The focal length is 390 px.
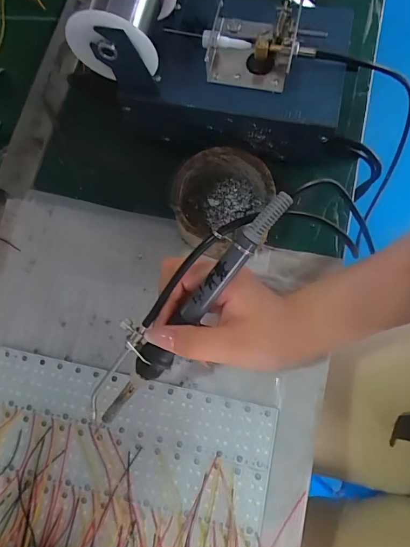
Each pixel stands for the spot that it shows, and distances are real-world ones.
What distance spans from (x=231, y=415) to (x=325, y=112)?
0.251m

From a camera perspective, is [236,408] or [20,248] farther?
[20,248]

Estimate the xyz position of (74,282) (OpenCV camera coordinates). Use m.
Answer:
(-0.117, 0.007, 0.356)

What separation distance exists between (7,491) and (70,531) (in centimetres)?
5.9

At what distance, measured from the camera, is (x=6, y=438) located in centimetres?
33.1

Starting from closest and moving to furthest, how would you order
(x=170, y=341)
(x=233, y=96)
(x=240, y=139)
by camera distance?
(x=170, y=341)
(x=233, y=96)
(x=240, y=139)

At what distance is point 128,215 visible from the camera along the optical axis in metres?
0.364

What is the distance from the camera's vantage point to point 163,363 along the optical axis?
25.9cm

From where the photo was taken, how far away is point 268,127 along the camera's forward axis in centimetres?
31.2

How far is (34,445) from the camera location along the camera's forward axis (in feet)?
1.073

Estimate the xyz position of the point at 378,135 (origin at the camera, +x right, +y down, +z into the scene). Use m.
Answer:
(0.234, -0.186, 0.521)

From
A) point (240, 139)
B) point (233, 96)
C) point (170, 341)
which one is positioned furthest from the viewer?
point (240, 139)

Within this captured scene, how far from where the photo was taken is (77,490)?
32.1 centimetres

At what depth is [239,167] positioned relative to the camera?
0.345 m

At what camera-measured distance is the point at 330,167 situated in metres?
0.371

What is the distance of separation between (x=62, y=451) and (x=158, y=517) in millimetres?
91

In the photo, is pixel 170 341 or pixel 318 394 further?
pixel 318 394

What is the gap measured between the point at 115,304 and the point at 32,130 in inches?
7.76

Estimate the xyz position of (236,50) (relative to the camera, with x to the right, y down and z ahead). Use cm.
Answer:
(2.5, -17.8, 30.4)

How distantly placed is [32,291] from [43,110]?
0.598 ft

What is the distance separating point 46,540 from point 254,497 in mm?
162

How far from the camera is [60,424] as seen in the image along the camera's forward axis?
1.086ft

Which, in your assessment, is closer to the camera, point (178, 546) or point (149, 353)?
point (149, 353)
